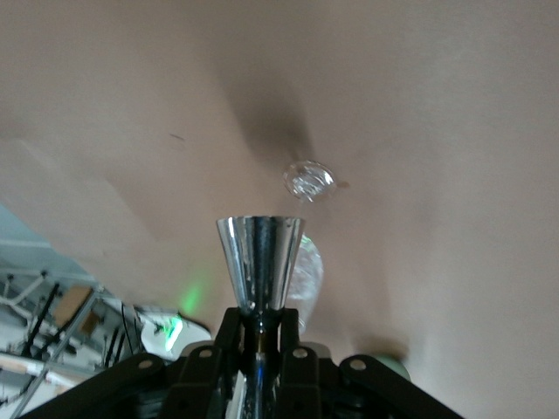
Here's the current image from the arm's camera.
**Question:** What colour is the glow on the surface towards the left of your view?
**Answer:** The glow is green.

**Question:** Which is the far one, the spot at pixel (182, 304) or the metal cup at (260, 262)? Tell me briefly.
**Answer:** The spot at pixel (182, 304), I'd say.

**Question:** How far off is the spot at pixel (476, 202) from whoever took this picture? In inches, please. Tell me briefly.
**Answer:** The spot at pixel (476, 202) sits about 16.1 in away.

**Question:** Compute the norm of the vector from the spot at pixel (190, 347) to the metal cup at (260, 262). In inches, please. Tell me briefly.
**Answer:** approx 1.7 in

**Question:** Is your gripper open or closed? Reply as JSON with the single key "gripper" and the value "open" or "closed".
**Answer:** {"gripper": "closed"}

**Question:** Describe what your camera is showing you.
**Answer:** A black gripper is holding a shiny metal jigger over a plain beige surface, with clear glass-like objects just beyond it and a cluttered area of frames and cables at the lower left.

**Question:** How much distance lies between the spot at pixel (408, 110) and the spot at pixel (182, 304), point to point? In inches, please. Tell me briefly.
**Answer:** Roughly 29.9 in in a straight line.

